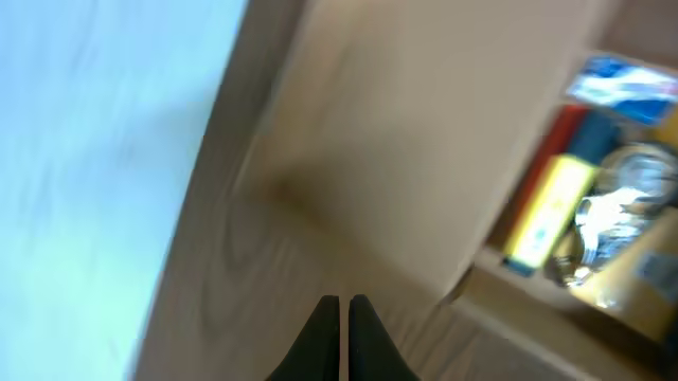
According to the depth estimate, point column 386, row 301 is 306 mm from the camera.
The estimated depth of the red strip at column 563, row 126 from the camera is 237 mm.
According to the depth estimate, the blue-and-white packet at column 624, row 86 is 225 mm from the camera.
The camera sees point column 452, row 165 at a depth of 286 mm.
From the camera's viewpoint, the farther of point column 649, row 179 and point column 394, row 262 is point column 394, row 262.
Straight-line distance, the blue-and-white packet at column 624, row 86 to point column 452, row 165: 123 mm.
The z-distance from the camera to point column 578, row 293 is 237 mm.
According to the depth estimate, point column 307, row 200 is 345 mm from the camera.
